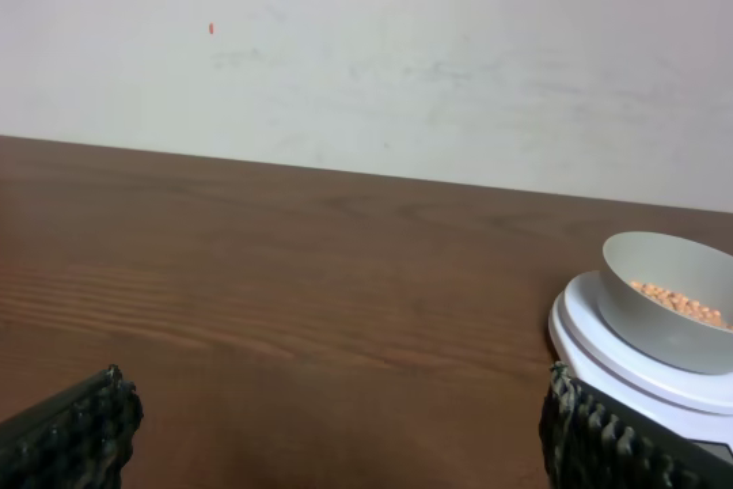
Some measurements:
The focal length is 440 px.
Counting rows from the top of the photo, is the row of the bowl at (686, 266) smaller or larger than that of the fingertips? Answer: Smaller
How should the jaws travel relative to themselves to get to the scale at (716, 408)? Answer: Right 9.2 inches / down 5.5 inches / forward 5.2 inches
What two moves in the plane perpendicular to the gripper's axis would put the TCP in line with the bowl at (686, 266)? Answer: Right 10.6 inches / down 3.7 inches
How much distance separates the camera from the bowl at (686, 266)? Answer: 13.5 inches
